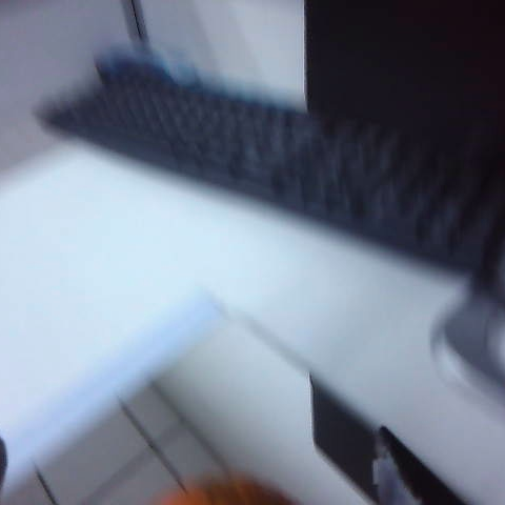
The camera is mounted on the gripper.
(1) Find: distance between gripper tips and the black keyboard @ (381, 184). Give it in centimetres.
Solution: 26.8 cm.
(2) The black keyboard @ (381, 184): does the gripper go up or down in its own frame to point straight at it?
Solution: Down.
